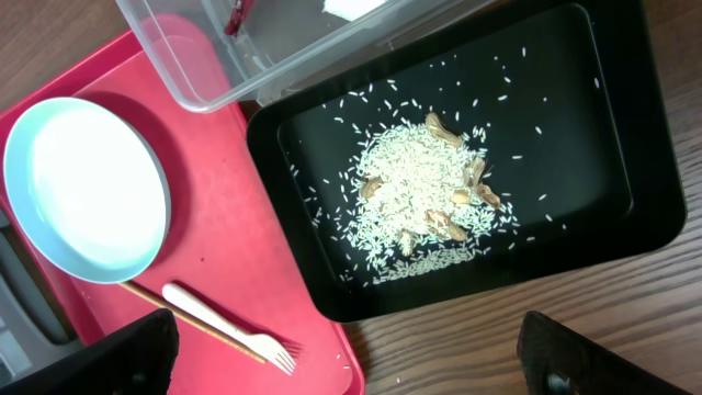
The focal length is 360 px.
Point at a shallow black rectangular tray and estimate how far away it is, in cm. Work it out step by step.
Location: (598, 162)
Edges: (272, 201), (662, 107)
Size in pixels = sqrt((662 - 272)^2 + (201 - 107)^2) = 401 px
Actual size ≈ 27.3 cm
Depth = focal length * actual size / size in pixels = 360 * 27.3 / 401 = 24.5 cm
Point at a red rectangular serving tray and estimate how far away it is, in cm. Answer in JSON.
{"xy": [225, 257], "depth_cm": 34.8}
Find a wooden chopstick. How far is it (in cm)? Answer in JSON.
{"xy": [133, 286], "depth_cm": 37.4}
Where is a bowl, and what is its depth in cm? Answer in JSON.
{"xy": [86, 185], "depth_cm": 35.8}
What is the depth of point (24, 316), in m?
0.380
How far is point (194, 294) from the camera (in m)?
0.365
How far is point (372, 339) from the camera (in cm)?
33.9
